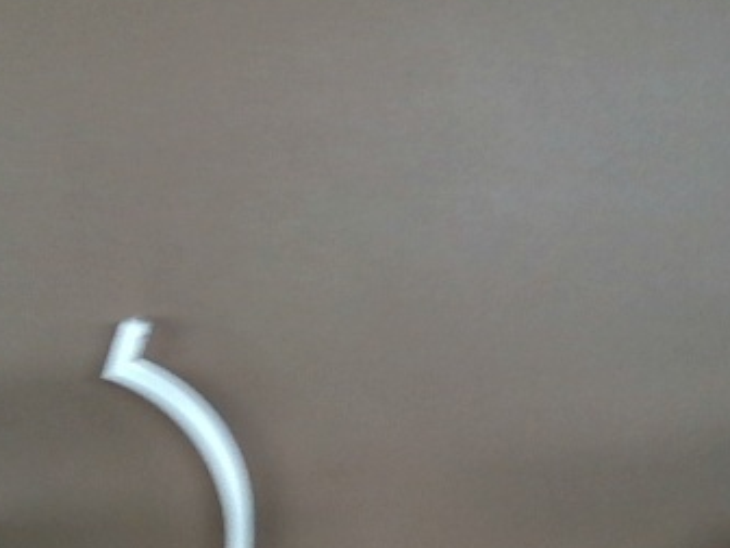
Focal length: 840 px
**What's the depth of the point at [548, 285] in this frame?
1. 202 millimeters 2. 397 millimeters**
2.

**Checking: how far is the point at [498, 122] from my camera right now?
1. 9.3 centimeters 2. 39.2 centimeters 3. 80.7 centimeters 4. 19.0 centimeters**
2.

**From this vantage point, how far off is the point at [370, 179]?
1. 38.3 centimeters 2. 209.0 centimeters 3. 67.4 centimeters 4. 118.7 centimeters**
1.

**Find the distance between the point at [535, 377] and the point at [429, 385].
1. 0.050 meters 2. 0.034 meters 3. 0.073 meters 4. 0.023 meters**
1.

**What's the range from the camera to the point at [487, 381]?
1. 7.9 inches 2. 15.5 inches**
2.

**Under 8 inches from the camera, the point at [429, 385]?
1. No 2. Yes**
1.

